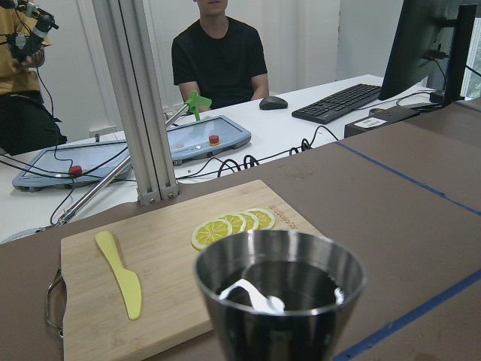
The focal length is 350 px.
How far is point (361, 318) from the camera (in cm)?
37.3
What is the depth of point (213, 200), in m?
0.567
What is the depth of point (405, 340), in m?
0.348
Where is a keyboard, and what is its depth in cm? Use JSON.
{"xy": [346, 101], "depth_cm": 127.3}
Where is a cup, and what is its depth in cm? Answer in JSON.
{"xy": [306, 270], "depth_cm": 12.5}
